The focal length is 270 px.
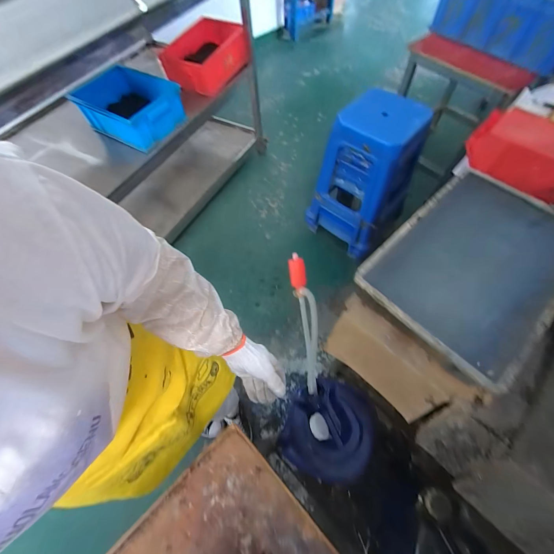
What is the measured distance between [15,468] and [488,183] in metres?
0.86

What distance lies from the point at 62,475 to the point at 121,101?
64.85 inches

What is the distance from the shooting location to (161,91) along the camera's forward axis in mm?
1227

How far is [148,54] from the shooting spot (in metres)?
1.59

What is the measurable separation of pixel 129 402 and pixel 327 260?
133.3cm

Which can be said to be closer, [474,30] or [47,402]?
[47,402]

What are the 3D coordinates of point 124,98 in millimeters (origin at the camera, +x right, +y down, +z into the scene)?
(-765, -895, 1335)

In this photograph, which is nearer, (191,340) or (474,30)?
(191,340)

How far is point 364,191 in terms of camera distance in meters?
1.18

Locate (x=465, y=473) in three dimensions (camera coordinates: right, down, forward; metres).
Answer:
(0.340, 0.354, 0.480)

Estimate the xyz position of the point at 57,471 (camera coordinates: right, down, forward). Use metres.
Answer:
(-0.180, 0.160, 0.218)

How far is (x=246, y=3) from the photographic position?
4.509ft

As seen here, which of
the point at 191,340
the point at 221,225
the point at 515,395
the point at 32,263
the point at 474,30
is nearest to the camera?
the point at 32,263

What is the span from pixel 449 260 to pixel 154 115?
126.6cm

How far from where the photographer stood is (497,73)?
3.912ft

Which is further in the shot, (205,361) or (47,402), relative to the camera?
(205,361)

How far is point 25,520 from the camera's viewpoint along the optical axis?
21.6 cm

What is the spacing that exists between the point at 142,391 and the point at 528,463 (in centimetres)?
62.4

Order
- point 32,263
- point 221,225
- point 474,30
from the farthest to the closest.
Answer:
point 221,225 → point 474,30 → point 32,263

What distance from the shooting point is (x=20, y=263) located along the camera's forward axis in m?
0.14

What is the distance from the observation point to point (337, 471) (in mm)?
808

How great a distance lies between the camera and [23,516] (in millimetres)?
213

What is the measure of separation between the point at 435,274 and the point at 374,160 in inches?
25.67
